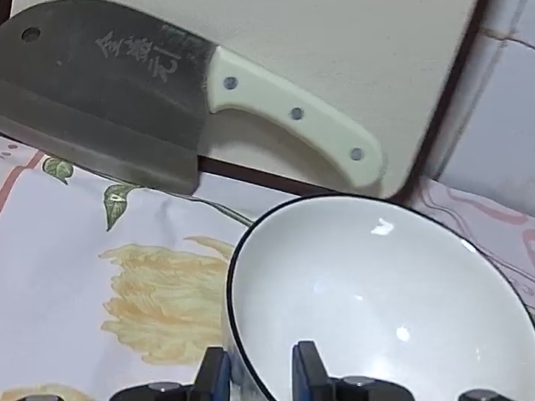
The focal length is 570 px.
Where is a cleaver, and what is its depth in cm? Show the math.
Pixel: (99, 84)
Opposite edges: (149, 185), (207, 41)
Span in pixels = √((207 - 149)² + (185 - 41)²) = 155 px
Real span ≈ 8.7 cm
Depth = focal length × real span / span in pixels = 570 × 8.7 / 155 = 32.0 cm
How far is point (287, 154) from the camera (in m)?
0.33
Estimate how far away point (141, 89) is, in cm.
30.3
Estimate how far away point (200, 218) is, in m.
0.30
